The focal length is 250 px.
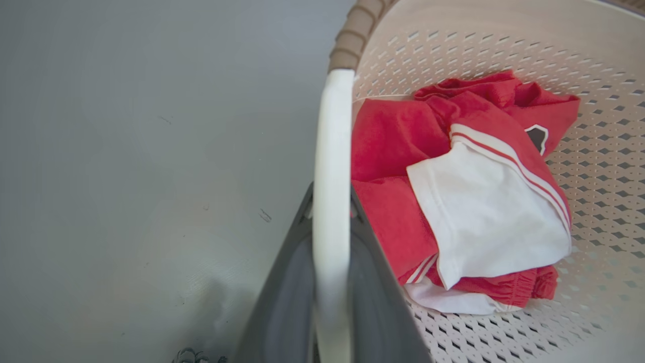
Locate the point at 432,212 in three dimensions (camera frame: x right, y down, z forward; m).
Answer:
(0.073, 0.026, 0.162)

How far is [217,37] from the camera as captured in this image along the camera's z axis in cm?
35.6

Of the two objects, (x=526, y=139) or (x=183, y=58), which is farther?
(x=183, y=58)

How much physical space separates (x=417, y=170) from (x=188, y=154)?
31.1cm

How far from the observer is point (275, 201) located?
1.177ft

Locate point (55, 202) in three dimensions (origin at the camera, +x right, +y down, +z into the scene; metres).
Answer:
(-0.346, 0.039, 0.300)

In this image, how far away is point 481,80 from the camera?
182 mm

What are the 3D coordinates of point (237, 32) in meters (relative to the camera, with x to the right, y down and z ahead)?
(-0.125, -0.210, 0.361)

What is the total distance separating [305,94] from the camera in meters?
0.372

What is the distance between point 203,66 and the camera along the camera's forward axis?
0.350 meters

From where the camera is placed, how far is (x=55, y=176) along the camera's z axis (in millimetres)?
300

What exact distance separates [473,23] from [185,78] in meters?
0.354

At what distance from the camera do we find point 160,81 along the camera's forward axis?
13.27 inches

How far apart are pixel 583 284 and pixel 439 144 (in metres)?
0.185

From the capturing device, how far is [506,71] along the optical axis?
0.586 feet

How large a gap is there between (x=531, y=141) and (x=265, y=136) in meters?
0.304

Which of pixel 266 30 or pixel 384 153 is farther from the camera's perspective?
pixel 266 30

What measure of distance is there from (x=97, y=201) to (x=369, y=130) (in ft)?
1.202

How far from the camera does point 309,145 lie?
371 mm

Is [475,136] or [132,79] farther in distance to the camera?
[132,79]

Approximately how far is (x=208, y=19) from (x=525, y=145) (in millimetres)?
419
